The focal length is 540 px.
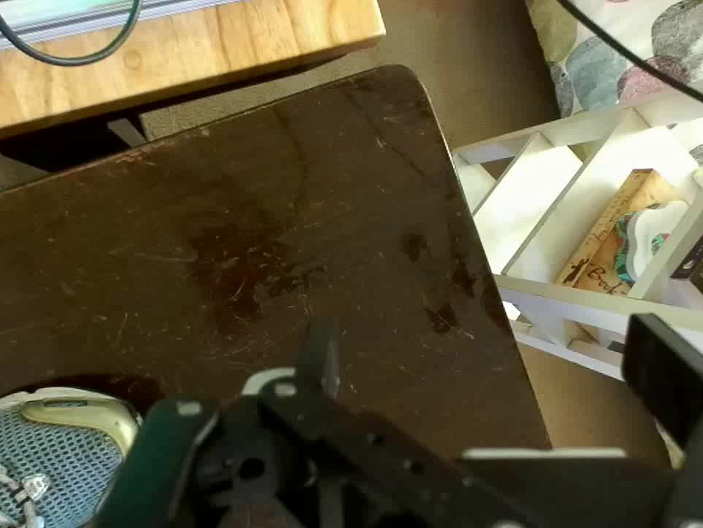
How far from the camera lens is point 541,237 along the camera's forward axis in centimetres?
74.9

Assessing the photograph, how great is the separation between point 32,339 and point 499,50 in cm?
121.3

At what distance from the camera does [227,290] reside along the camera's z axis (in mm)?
432

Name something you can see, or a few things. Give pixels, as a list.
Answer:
- bed [687,37]

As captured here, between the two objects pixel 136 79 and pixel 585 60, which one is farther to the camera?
pixel 585 60

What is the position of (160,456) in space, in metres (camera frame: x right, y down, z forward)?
(-0.033, 0.033, 0.095)

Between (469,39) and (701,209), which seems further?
(469,39)

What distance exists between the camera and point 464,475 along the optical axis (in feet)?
0.262

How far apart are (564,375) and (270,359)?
45.73 inches

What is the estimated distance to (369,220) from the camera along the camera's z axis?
451 millimetres

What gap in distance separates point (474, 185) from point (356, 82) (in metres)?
0.797

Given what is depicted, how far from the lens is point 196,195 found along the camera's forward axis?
1.389 feet

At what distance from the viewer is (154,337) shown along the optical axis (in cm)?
42.2

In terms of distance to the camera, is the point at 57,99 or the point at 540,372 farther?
the point at 540,372

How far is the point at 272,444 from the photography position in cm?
11.2

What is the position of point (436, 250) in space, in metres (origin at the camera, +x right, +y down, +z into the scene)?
(0.074, -0.012, 0.463)

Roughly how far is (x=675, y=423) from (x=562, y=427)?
1.419 meters

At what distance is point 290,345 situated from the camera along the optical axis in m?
0.444
